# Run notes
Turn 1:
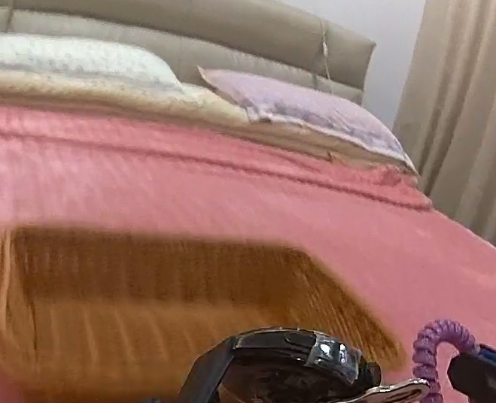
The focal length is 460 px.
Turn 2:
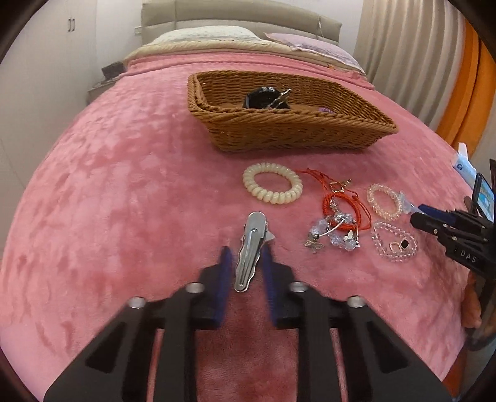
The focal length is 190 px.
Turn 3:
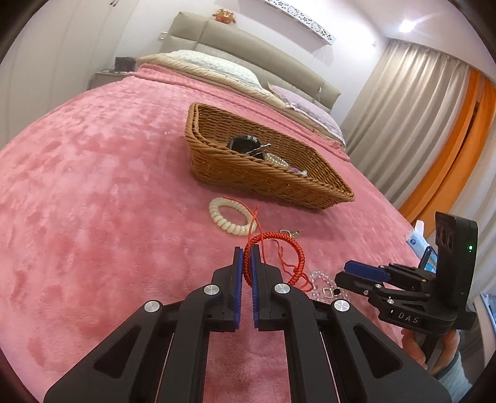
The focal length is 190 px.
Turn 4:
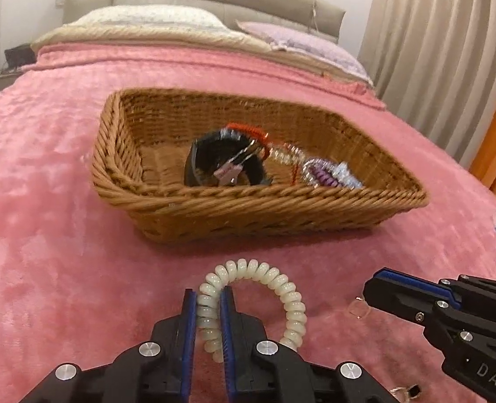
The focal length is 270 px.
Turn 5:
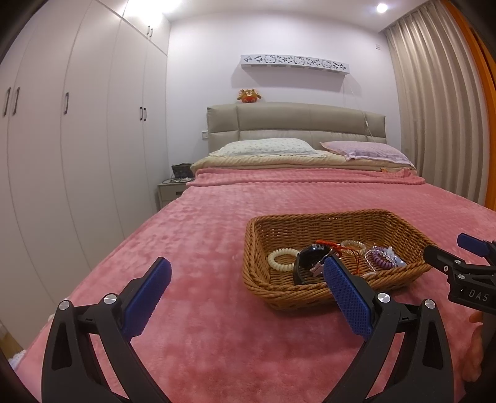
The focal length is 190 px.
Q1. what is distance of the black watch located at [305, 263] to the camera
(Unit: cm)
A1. About 22.8cm.

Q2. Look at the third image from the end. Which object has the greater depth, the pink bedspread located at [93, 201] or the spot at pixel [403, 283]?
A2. The spot at pixel [403, 283].

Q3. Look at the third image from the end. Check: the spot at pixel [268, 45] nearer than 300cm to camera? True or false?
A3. True.

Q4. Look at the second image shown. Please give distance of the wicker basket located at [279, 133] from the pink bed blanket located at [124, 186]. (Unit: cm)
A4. About 16.1cm.

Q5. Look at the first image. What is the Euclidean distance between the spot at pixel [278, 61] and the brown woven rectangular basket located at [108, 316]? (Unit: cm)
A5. About 179.1cm.

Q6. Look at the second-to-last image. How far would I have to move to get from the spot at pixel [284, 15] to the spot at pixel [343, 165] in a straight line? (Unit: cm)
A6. About 175.2cm.

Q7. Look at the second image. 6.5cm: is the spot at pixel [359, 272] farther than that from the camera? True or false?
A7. True.

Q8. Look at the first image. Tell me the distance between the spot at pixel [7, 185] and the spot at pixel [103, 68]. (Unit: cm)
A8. About 69.3cm.

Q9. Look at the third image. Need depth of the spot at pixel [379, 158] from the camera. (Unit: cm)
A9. About 168.1cm.

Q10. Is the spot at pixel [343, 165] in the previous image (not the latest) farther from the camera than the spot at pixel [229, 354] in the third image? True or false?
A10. True.

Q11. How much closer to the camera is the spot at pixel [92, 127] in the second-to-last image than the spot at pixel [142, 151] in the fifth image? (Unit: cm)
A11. 111.6cm.

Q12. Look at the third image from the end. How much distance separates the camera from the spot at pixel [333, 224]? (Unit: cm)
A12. About 31.4cm.

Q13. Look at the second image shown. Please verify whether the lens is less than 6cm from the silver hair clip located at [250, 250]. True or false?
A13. False.

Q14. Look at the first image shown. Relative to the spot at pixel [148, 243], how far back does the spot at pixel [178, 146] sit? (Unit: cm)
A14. About 72.5cm.

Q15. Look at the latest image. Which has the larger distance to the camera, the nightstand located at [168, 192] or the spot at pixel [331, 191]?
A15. The nightstand located at [168, 192].

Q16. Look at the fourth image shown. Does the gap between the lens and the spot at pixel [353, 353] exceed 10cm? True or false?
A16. True.

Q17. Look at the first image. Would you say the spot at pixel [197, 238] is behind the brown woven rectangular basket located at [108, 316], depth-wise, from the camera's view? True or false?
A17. True.

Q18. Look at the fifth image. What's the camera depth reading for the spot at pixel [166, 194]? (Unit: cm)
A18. About 166.8cm.

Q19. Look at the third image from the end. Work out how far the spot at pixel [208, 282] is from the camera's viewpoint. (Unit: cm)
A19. About 13.3cm.

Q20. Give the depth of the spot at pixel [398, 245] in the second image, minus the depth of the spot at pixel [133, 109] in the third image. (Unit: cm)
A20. -16.8cm.

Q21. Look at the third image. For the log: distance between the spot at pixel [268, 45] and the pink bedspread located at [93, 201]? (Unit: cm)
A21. About 191.2cm.

